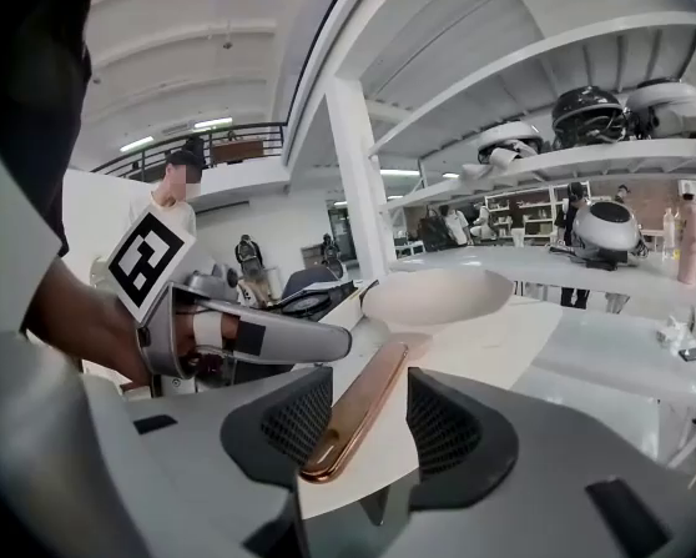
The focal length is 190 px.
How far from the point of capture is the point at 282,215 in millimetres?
4299

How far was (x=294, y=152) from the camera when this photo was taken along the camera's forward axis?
2.523 m

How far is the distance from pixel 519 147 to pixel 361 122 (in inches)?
46.68

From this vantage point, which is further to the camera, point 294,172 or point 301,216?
point 301,216

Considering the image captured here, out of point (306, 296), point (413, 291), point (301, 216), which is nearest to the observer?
point (413, 291)

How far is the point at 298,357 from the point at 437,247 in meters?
1.522

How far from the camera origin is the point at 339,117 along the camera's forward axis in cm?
118.9

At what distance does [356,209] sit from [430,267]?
72.3cm

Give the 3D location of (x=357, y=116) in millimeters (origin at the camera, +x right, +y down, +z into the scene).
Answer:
(42, -1255, 1193)

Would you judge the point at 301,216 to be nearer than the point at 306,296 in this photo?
No

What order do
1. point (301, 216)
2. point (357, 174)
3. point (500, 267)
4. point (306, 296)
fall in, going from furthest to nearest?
point (301, 216) > point (357, 174) > point (500, 267) > point (306, 296)

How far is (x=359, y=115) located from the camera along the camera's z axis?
119.9cm

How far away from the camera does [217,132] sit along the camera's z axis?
9.210 feet

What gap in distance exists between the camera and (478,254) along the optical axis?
1010 millimetres

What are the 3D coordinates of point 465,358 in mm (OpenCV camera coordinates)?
(186, 130, 254)

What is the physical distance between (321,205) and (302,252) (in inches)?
51.67

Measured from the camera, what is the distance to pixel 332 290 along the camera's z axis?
19.82 inches

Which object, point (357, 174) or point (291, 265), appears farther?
point (291, 265)

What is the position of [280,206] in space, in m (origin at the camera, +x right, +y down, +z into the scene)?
(-1.630, -1.699, 4.238)

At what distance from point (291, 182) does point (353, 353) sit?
3.995 m

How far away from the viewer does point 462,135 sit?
0.965 meters

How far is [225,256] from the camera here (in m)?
3.845

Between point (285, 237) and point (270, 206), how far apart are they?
2.656ft
